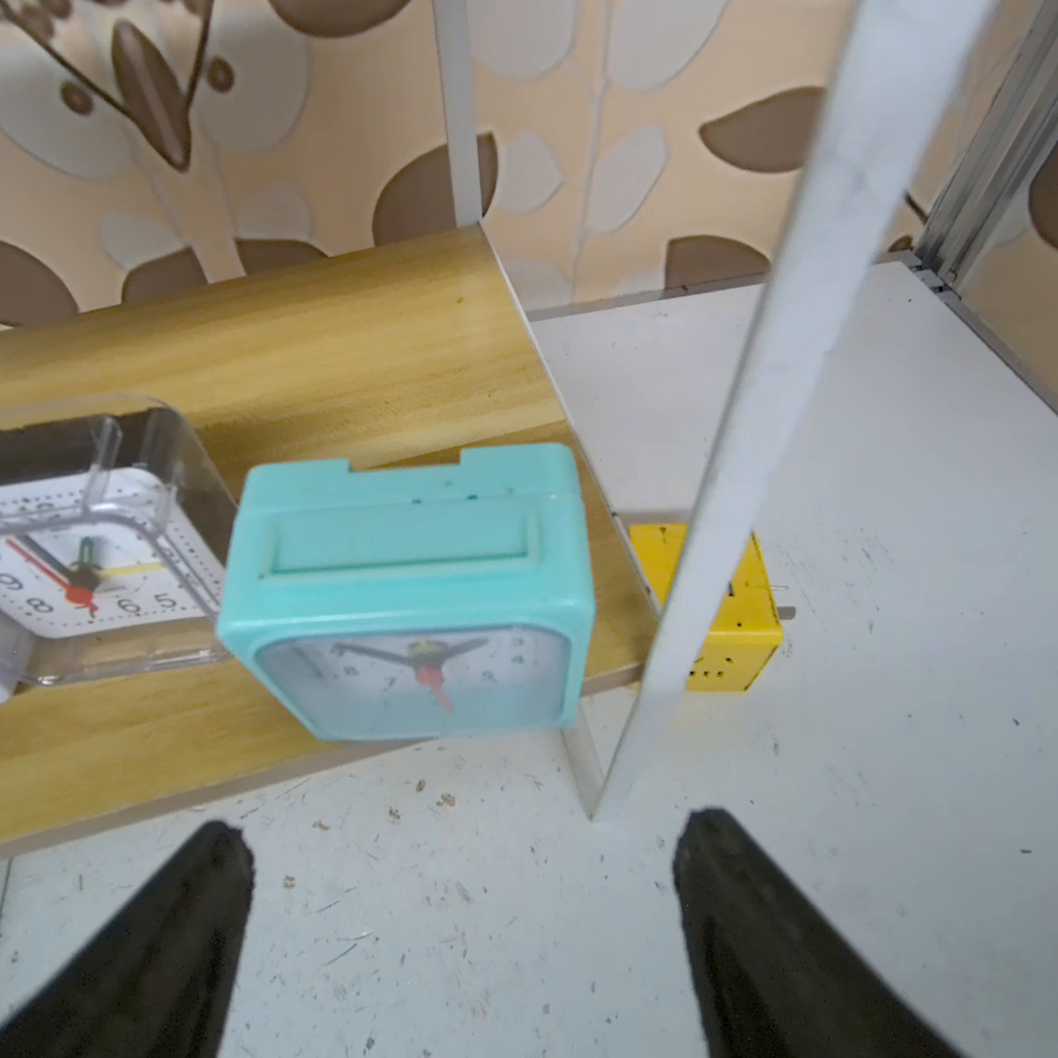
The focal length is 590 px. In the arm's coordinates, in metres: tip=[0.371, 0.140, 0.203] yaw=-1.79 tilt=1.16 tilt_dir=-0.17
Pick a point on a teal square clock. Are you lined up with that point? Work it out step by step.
Teal square clock: pixel (407, 592)
Where the gripper would land if lowered vertically: (511, 969)
Gap right in the image ≈ -0.005 m
Gap up in the image ≈ 0.033 m
Image right, in the arm's axes = (cos(yaw), sin(yaw)) = (cos(-1.79), sin(-1.79)) = (-0.217, -0.976)
Image up, in the arm's axes = (-sin(yaw), cos(yaw)) = (0.976, -0.217)
Move = gap right × image right + gap up × image up = -0.005 × (-0.217, -0.976) + 0.033 × (0.976, -0.217) = (0.033, -0.002) m
New position = tip + move = (0.371, 0.140) + (0.033, -0.002) = (0.404, 0.138) m
Distance to move = √(0.033² + (-0.002)²) = 0.033 m
Lined up (within 0.02 m)? 0.033 ≥ 0.02, so no
